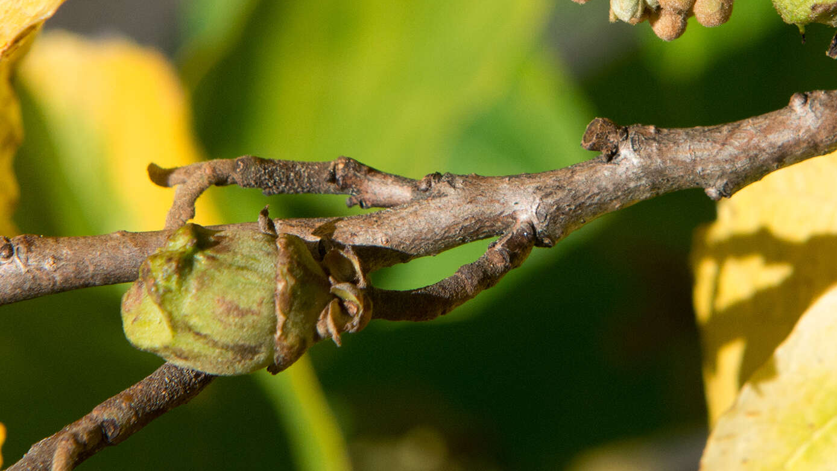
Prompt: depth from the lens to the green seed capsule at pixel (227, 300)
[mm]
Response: 95

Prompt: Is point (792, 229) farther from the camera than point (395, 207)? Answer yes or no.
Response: Yes

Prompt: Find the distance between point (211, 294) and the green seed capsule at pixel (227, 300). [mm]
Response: 1

